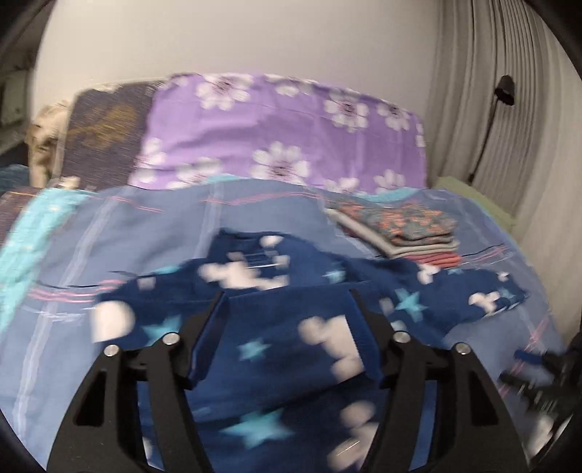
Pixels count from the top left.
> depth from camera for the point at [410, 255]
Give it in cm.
37.2
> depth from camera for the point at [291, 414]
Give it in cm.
16.5
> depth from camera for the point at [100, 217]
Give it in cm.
40.6
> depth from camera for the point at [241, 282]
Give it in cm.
28.1
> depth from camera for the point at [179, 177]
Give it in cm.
76.5
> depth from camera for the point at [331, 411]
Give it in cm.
16.4
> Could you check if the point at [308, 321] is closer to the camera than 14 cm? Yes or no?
No.
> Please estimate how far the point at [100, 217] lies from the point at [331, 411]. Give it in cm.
60.1
